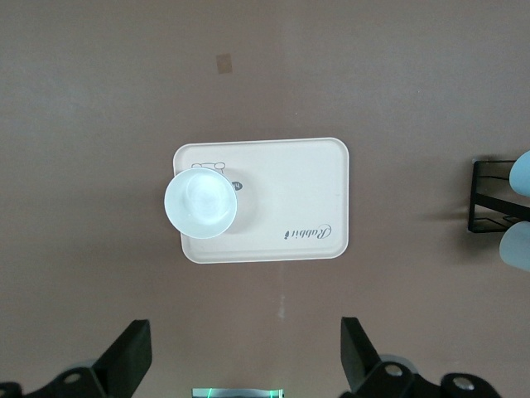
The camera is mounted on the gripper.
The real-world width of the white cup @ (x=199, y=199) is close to 12 cm.
